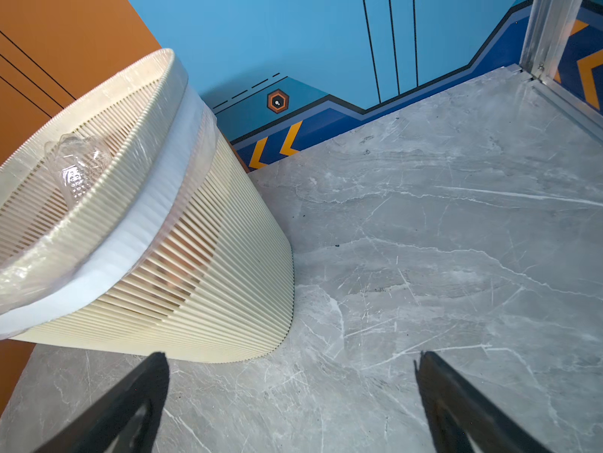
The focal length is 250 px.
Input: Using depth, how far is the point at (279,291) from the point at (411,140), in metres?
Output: 0.339 metres
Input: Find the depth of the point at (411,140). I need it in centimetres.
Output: 45.8 centimetres
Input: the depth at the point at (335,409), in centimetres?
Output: 30.1 centimetres
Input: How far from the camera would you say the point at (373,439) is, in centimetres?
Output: 27.5 centimetres
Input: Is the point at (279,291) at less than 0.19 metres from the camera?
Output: No
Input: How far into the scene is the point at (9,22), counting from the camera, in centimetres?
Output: 35.8 centimetres
